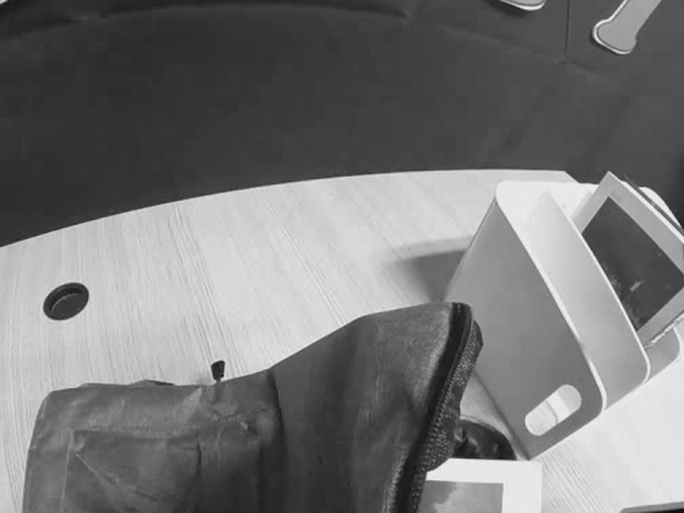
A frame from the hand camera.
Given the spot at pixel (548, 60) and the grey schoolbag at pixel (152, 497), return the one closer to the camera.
grey schoolbag at pixel (152, 497)
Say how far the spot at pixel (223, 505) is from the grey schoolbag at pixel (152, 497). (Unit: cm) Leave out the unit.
6.0
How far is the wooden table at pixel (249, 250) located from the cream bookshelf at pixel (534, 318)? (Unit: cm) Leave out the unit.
35.3
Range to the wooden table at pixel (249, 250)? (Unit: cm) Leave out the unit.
55.0
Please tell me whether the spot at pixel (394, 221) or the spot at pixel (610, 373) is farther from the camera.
spot at pixel (394, 221)
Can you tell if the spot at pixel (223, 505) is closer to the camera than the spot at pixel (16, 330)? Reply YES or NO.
YES
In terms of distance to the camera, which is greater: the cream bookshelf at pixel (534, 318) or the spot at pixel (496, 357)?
spot at pixel (496, 357)
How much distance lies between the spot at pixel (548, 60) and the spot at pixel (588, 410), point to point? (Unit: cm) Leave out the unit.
57.5
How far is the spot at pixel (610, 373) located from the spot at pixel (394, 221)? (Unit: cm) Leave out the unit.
38.8
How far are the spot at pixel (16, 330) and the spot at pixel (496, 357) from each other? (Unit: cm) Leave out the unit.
54.7
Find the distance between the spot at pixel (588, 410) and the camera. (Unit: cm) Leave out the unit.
30.5
